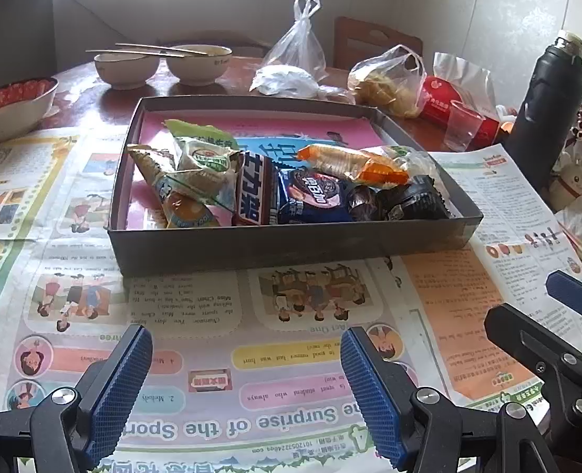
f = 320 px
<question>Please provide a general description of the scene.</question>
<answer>A shallow, dark-edged box holding assorted wrapped packets rests on a table covered with printed paper sheets. Behind it are bowls, chopsticks, plastic bags and a dark bottle. Parts of a black and blue gripper are visible along the lower and right edges.</answer>
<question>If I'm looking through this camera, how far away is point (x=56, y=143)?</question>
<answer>29.3 cm</answer>
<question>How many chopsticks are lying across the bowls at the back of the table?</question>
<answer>Two chopsticks are visible lying across the bowls.</answer>
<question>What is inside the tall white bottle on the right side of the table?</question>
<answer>The tall bottle on the right is black rather than white, and its contents cannot be seen.</answer>
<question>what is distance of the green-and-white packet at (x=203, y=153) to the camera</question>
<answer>20.9 cm</answer>
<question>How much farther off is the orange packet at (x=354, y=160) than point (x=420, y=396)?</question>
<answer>17.1 cm</answer>
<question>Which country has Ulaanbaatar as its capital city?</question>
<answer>Ulaanbaatar is the capital city of Mongolia.</answer>
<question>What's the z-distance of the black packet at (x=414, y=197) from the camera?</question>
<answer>23.5 cm</answer>
